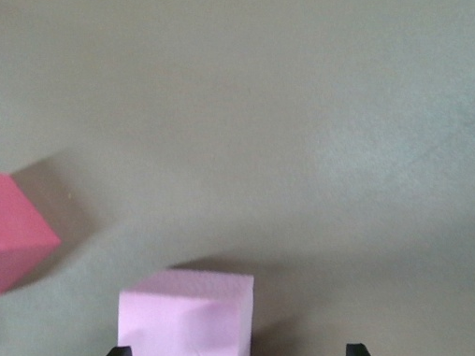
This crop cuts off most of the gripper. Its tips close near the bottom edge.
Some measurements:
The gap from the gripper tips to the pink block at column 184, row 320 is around 3.2 cm.
